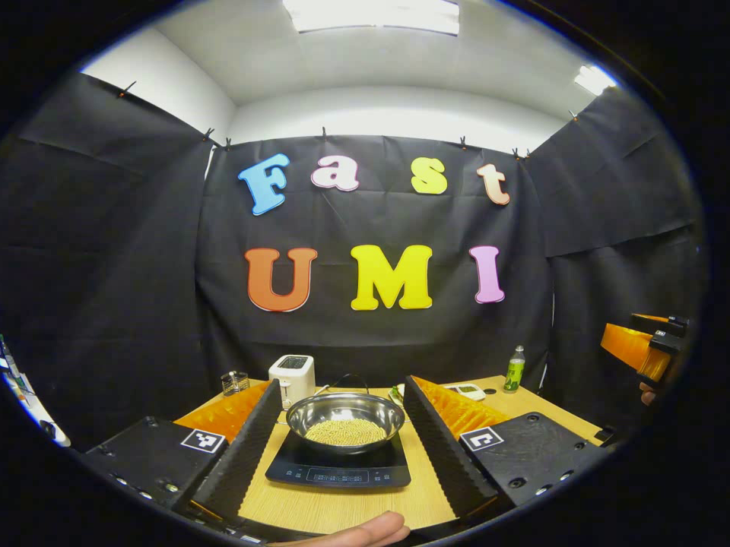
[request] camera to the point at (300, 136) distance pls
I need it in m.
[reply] The depth is 1.115 m.
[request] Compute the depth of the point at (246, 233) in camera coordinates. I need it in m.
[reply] Roughly 0.957 m.
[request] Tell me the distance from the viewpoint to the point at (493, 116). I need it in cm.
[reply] It's about 131.9 cm away.
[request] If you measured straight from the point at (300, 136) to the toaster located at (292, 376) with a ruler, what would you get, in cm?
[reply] Somewhere around 130.9 cm.
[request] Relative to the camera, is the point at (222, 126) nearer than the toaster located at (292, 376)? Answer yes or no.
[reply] No
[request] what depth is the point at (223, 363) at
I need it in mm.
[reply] The camera is 864 mm from the point at (223, 363).
